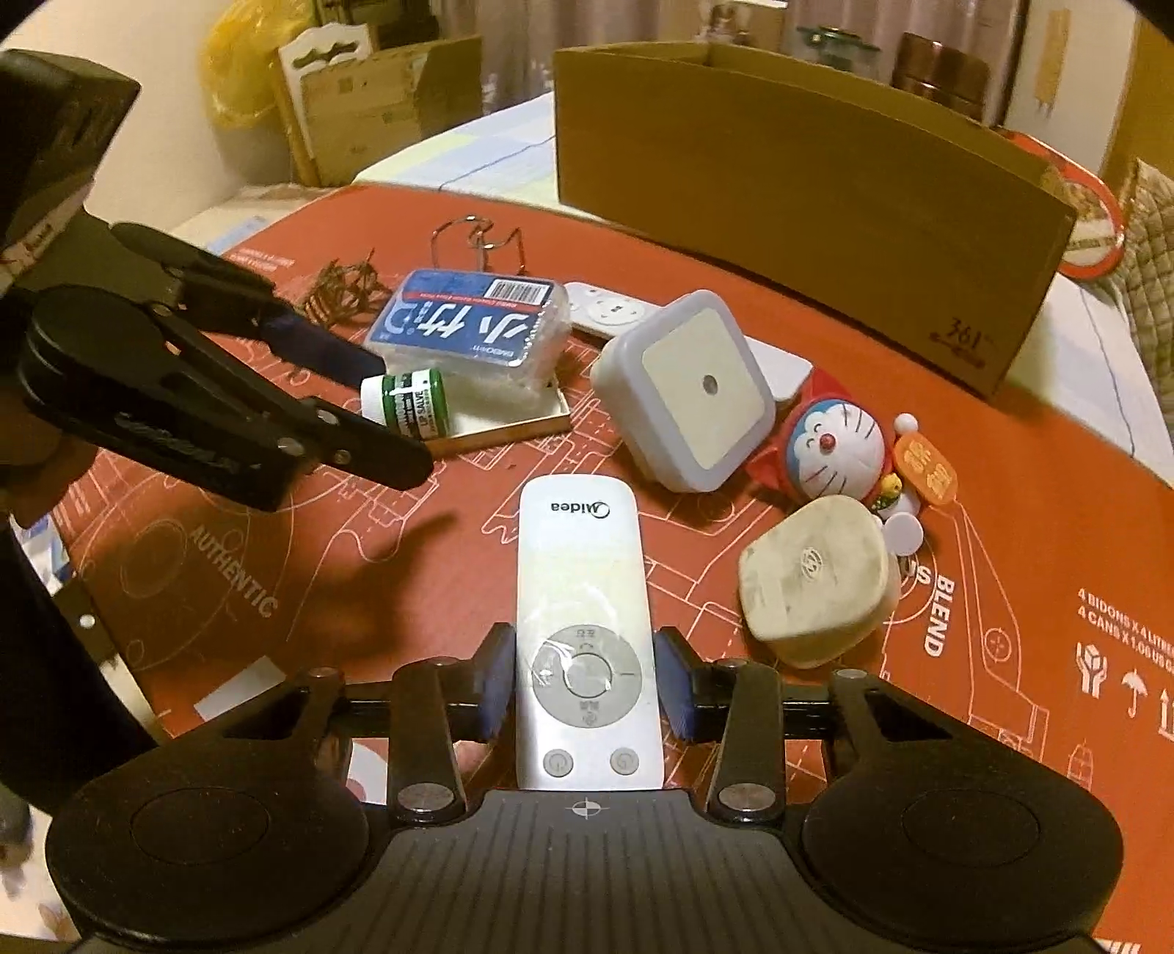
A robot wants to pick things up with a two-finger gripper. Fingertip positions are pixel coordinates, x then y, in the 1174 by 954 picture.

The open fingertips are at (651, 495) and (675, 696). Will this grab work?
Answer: No

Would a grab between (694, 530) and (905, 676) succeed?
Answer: Yes

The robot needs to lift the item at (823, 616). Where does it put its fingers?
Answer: [[713, 539], [888, 665]]

